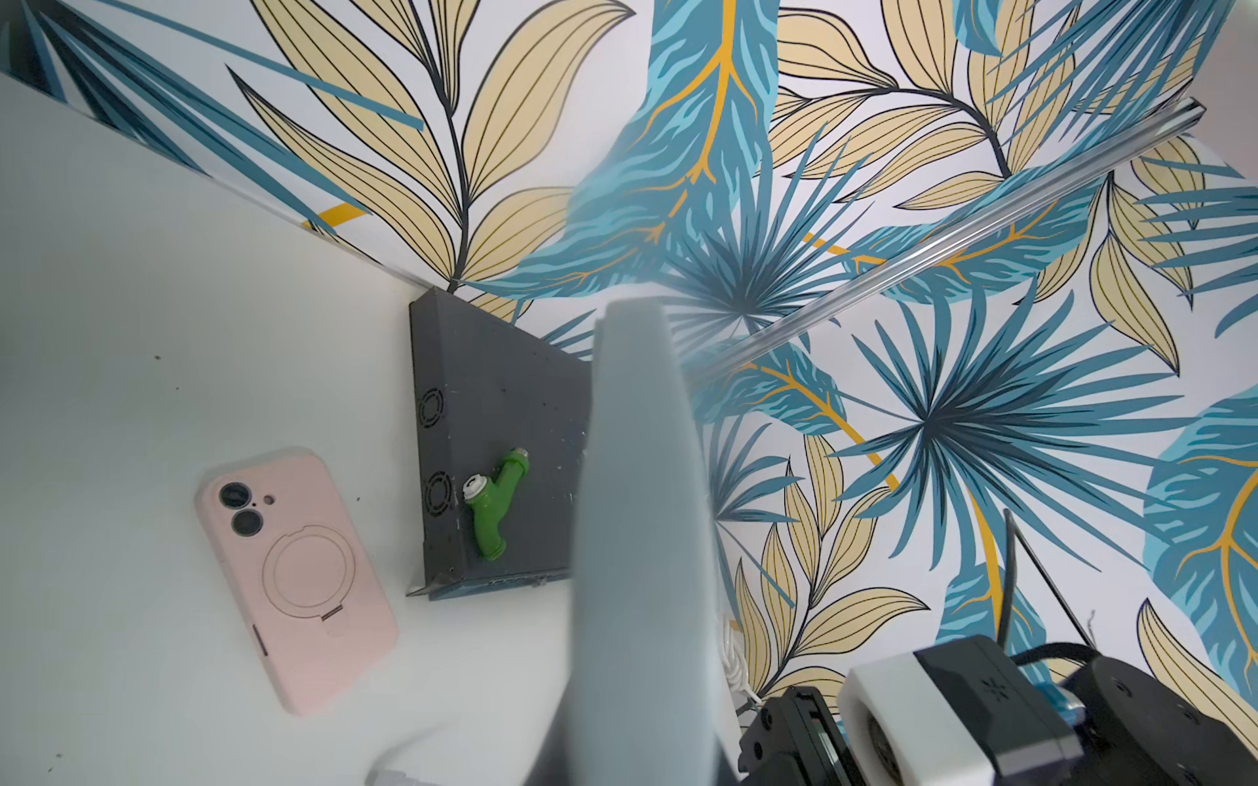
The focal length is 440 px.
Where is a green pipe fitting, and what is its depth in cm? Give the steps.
Pixel: (487, 495)
Edges: (463, 492), (510, 505)
Size in pixels = √((510 − 463)² + (505 − 492)²) = 49 px
Real size ≈ 4.1 cm
Depth = focal length × real size / size in pixels = 440 × 4.1 / 49 = 36.8 cm
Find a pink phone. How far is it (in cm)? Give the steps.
Pixel: (272, 514)
Edges: (250, 465), (348, 686)
Size in pixels = √((348 − 250)² + (686 − 465)²) = 242 px
Real size ≈ 15.1 cm
Depth = focal length × real size / size in pixels = 440 × 15.1 / 242 = 27.5 cm
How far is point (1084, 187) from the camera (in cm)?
68.8
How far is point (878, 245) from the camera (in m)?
0.755
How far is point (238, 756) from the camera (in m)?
0.240
